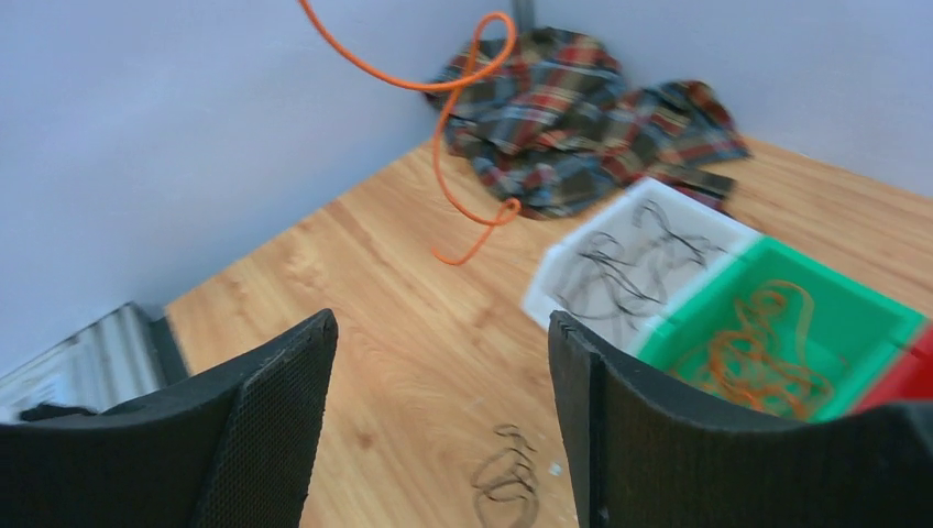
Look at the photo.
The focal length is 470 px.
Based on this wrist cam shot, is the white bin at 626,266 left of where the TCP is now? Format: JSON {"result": false}
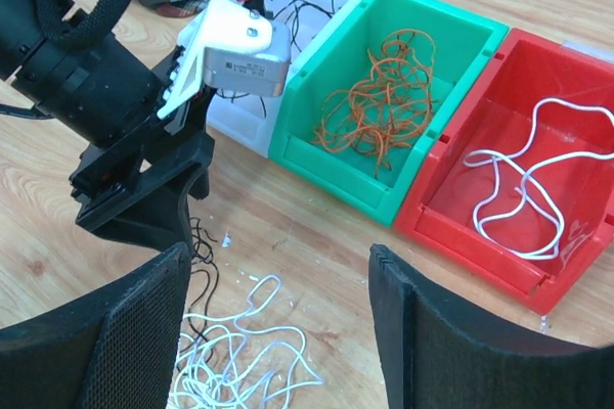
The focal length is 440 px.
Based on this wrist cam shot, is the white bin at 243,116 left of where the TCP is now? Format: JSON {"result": true}
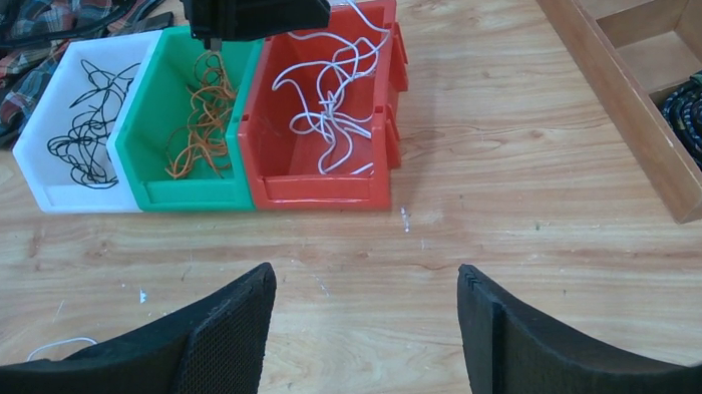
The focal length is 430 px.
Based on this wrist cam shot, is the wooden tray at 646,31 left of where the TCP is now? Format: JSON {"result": false}
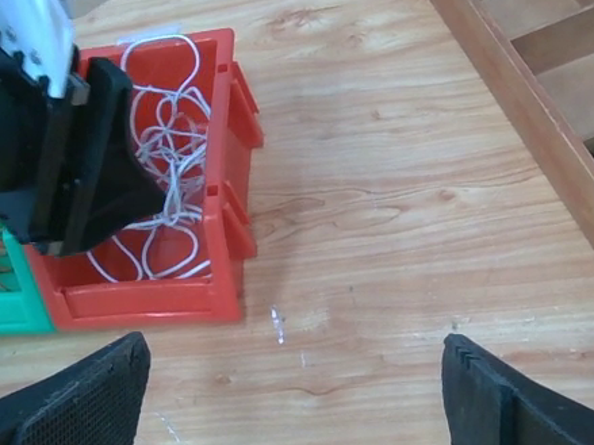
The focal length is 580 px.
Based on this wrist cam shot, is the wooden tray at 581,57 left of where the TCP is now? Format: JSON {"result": false}
